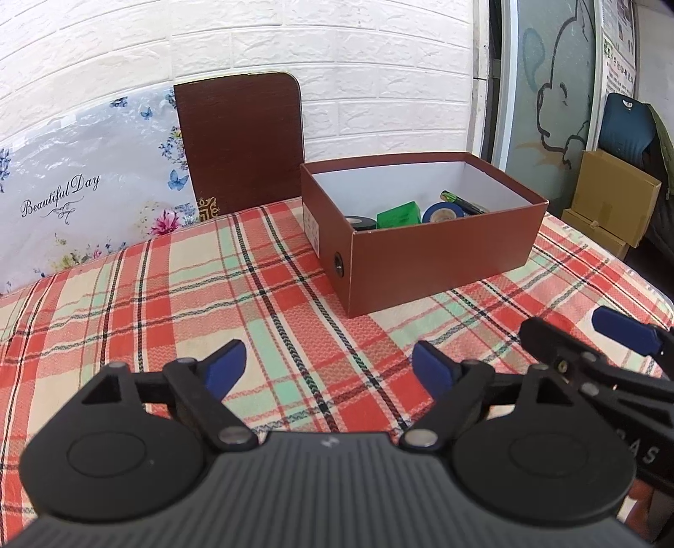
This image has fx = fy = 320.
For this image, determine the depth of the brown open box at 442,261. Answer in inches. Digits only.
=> 12.4
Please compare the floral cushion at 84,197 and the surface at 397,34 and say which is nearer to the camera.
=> floral cushion at 84,197
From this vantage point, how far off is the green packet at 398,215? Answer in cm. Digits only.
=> 41.7
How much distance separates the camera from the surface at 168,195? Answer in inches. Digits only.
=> 18.4
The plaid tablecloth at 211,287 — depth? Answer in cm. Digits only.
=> 36.6
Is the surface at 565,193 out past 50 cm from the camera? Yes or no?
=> Yes.
